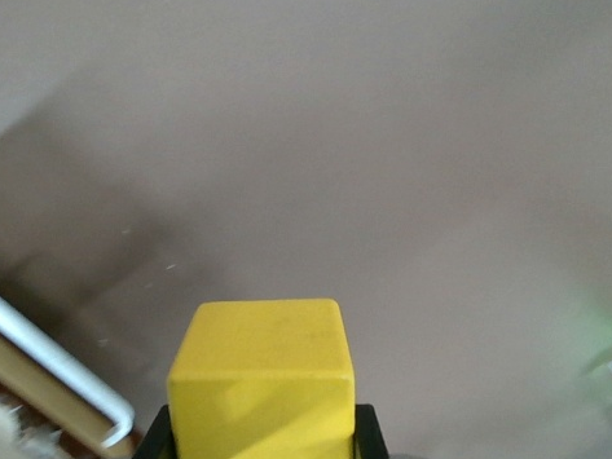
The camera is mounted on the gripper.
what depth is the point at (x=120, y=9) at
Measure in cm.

40.2 centimetres

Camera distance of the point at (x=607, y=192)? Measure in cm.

50.4 centimetres

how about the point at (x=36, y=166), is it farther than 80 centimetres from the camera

no

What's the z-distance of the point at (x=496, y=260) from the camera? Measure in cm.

52.8 centimetres

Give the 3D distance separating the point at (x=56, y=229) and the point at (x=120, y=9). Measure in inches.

8.3 inches

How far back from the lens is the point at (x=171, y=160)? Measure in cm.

45.7 centimetres

